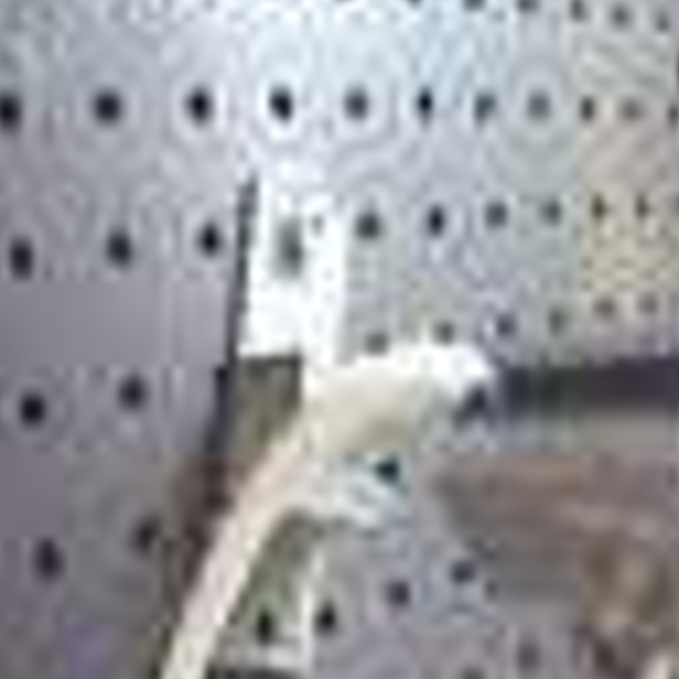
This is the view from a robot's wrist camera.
distance from camera to the surface at (91, 188): 24.4 centimeters
3D distance between the surface at (220, 296) and the fixture seen at (274, 350): 1.6 centimeters
less depth (the fixture seen at (274, 350) vs the surface at (544, 220)): The fixture seen at (274, 350)
straight-line distance the surface at (70, 630) to the surface at (544, 220): 17.5 centimeters
measured depth of the surface at (91, 565): 23.9 centimeters
the surface at (70, 26) observed depth: 24.2 centimeters
